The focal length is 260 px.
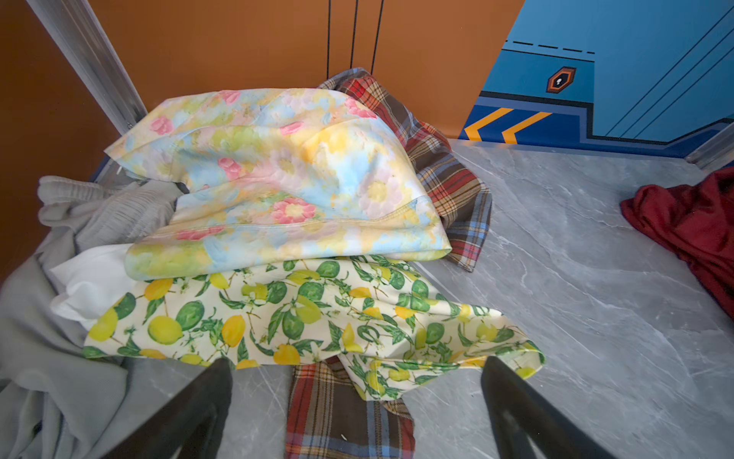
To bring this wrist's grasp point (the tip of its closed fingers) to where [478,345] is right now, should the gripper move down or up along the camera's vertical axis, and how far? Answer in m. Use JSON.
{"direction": "down", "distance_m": 0.050}

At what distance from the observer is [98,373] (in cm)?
21.5

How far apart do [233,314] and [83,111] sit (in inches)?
16.35

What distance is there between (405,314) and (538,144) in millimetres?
527

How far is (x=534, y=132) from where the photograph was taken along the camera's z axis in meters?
0.538

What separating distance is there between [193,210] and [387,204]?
8.08 inches

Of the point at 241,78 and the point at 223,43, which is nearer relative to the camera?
the point at 223,43

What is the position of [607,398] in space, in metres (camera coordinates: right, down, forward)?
(0.274, 0.178, 0.282)

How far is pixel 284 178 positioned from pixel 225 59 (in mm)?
242

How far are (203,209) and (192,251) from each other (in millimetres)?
94

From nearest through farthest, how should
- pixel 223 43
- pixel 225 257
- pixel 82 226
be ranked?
1. pixel 225 257
2. pixel 82 226
3. pixel 223 43

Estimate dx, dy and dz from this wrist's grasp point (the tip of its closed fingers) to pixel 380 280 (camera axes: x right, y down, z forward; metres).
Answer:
(0.021, -0.004, 0.135)

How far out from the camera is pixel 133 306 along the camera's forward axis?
0.204 m

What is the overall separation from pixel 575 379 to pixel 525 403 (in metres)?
0.317

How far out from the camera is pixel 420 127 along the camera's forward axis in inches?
16.84

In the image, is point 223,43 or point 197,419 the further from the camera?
point 223,43

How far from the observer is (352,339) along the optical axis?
0.205 meters

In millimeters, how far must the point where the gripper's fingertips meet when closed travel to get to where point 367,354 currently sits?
122

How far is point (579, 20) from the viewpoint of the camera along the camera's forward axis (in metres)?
0.386

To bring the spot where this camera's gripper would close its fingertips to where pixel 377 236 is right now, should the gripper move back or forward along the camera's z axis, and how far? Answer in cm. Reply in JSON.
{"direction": "forward", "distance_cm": 13.2}

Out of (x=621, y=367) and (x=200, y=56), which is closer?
(x=621, y=367)

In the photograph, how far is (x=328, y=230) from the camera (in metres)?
0.229

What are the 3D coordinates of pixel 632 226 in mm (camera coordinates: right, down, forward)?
(467, 3, 435)

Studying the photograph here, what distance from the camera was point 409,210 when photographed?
259mm

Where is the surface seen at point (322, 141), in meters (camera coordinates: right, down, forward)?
(-0.038, -0.084, 0.276)

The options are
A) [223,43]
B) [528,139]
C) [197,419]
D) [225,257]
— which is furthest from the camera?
[528,139]

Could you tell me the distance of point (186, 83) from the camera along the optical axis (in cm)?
42.9
